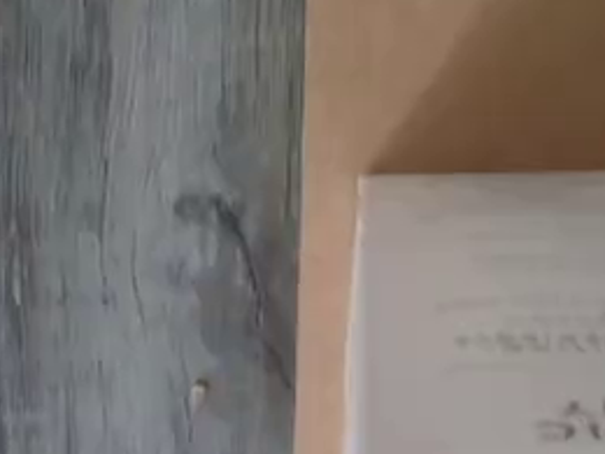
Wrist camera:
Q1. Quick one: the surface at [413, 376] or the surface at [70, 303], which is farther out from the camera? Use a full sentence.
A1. Measured from the camera, the farther of the surface at [70, 303] and the surface at [413, 376] is the surface at [70, 303].

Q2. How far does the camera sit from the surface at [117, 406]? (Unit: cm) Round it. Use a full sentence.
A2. From the look of it, the surface at [117, 406] is 38 centimeters from the camera.

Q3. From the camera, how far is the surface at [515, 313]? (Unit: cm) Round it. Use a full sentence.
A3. From where the picture was taken, the surface at [515, 313] is about 17 centimeters away.

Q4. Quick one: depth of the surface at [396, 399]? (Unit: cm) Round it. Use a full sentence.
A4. From the look of it, the surface at [396, 399] is 14 centimeters from the camera.

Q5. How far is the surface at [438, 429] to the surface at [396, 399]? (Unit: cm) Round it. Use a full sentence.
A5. The estimated distance from the surface at [396, 399] to the surface at [438, 429] is 1 centimeter.

